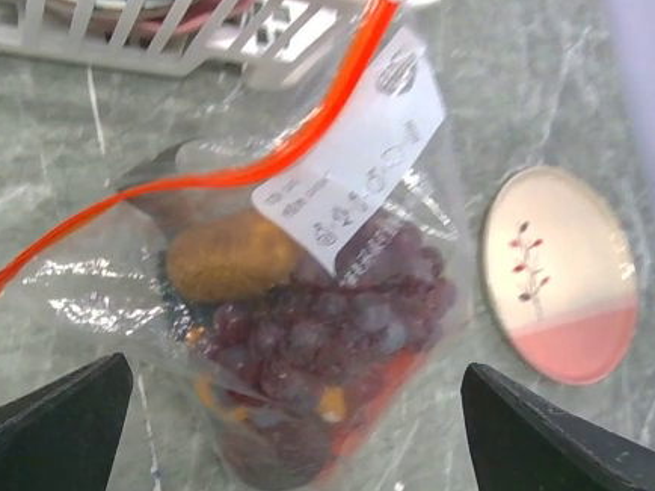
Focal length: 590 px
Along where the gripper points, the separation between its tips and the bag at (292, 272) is 11.2 centimeters.
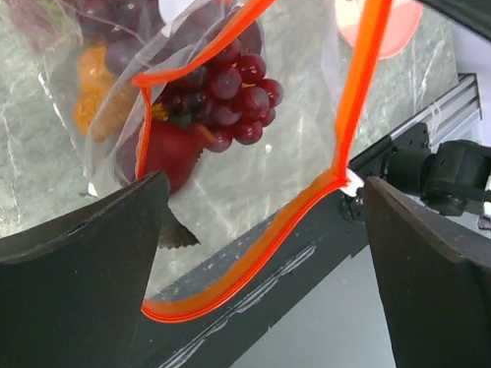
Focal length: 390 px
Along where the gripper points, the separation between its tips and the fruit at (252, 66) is 12.3 centimeters.
